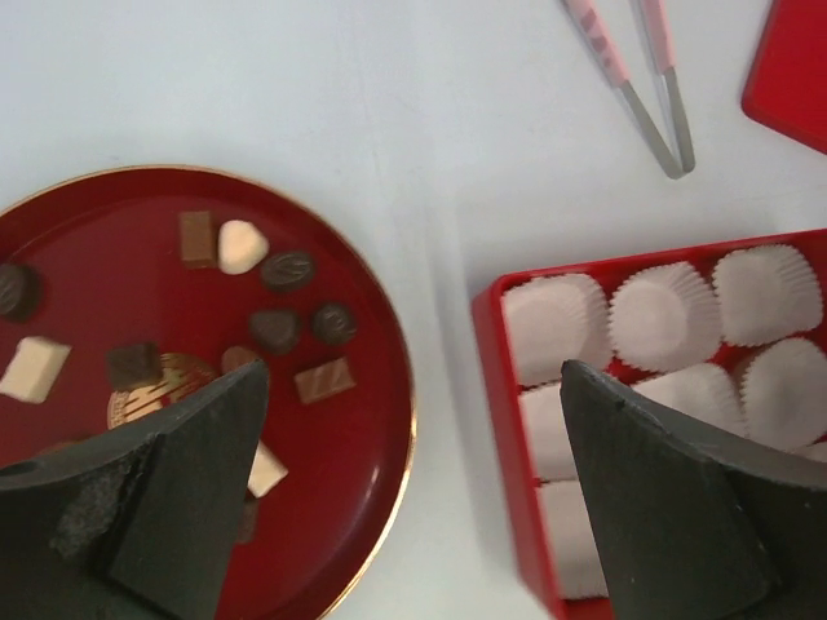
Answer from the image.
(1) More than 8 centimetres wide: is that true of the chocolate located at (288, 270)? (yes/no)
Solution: no
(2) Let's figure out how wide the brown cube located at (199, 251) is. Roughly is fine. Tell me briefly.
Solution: 2 centimetres, roughly.
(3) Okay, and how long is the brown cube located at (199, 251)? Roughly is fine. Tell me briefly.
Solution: Approximately 3 centimetres.
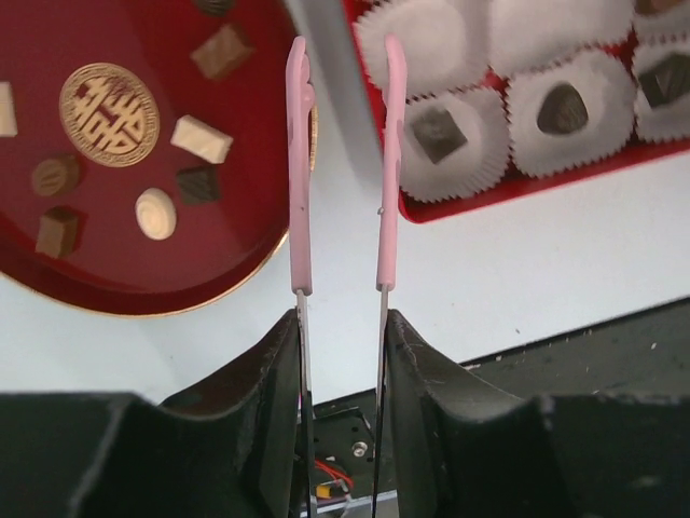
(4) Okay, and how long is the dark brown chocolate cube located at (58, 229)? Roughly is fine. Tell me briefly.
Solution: Approximately 4 centimetres.
